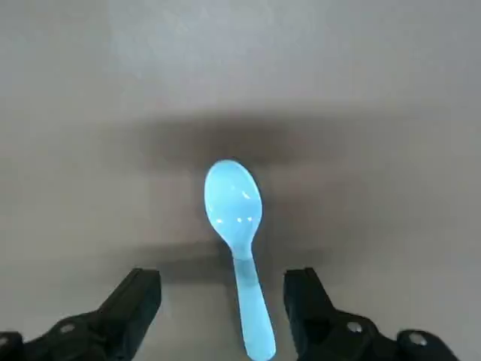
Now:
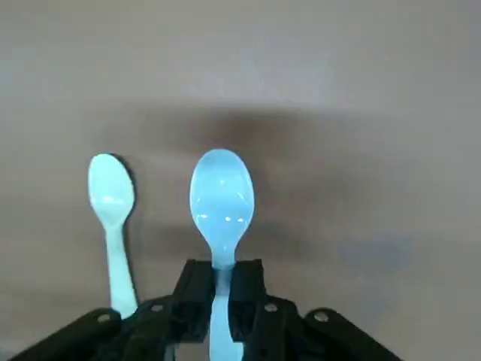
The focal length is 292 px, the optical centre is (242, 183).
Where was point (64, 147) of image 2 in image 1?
out of view
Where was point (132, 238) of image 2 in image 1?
out of view
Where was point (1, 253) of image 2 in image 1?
out of view
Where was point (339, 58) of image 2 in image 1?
out of view
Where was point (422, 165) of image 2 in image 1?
out of view
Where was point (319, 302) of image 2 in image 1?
out of view
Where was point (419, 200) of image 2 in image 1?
out of view
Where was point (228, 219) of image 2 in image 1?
moved
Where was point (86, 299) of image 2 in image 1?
out of view
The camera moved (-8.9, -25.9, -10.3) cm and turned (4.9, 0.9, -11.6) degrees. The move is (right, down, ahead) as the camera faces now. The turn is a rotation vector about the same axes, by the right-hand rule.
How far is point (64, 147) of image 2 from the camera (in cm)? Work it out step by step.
Match in image 1: out of view, so can't triangulate
Estimated depth ≈ 20.8 cm
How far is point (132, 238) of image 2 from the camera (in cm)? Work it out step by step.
Match in image 1: out of view, so can't triangulate
Estimated depth ≈ 22.3 cm
